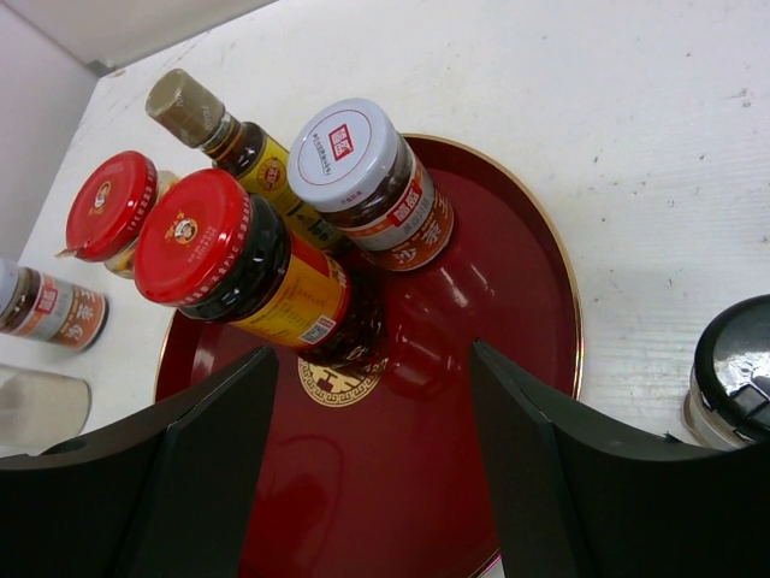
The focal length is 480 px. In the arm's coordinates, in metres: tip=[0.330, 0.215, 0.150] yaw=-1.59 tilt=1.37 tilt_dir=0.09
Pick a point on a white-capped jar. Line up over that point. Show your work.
White-capped jar: pixel (361, 163)
Where the gripper would land: (496, 424)
Offset right in the picture ≈ -0.021 m
Offset up in the picture ≈ 0.109 m
Picture right, in the arm's axes = (cos(yaw), sin(yaw)) = (cos(-1.59), sin(-1.59)) = (-0.019, -1.000)
Picture up, in the arm's axes = (-sin(yaw), cos(yaw)) = (1.000, -0.019)
Move = offset right × picture right + offset up × picture up = -0.021 × (-0.019, -1.000) + 0.109 × (1.000, -0.019) = (0.109, 0.019) m
Goal = tip + move = (0.330, 0.215) + (0.109, 0.019) = (0.439, 0.234) m
Length of the move = √(0.109² + 0.019²) = 0.111 m
Lined up already (within 0.02 m)? 0.111 ≥ 0.02, so no
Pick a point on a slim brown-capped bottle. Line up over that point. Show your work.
Slim brown-capped bottle: pixel (193, 107)
Where the gripper would land: (496, 424)
Offset right in the picture ≈ -0.086 m
Offset up in the picture ≈ 0.133 m
Picture right, in the arm's axes = (cos(yaw), sin(yaw)) = (cos(-1.59), sin(-1.59)) = (-0.019, -1.000)
Picture up, in the arm's axes = (-sin(yaw), cos(yaw)) = (1.000, -0.019)
Move = offset right × picture right + offset up × picture up = -0.086 × (-0.019, -1.000) + 0.133 × (1.000, -0.019) = (0.135, 0.083) m
Goal = tip + move = (0.330, 0.215) + (0.135, 0.083) = (0.465, 0.298) m
Length of the move = √(0.135² + 0.083²) = 0.158 m
Lined up already (within 0.02 m)? 0.158 ≥ 0.02, so no
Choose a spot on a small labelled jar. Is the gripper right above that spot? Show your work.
Small labelled jar: pixel (43, 307)
Where the gripper would land: (496, 424)
Offset right in the picture ≈ -0.370 m
Offset up in the picture ≈ 0.128 m
Picture right, in the arm's axes = (cos(yaw), sin(yaw)) = (cos(-1.59), sin(-1.59)) = (-0.019, -1.000)
Picture up, in the arm's axes = (-sin(yaw), cos(yaw)) = (1.000, -0.019)
Move = offset right × picture right + offset up × picture up = -0.370 × (-0.019, -1.000) + 0.128 × (1.000, -0.019) = (0.135, 0.368) m
Goal = tip + move = (0.330, 0.215) + (0.135, 0.368) = (0.465, 0.583) m
Length of the move = √(0.135² + 0.368²) = 0.392 m
Lined up (within 0.02 m)? 0.392 ≥ 0.02, so no
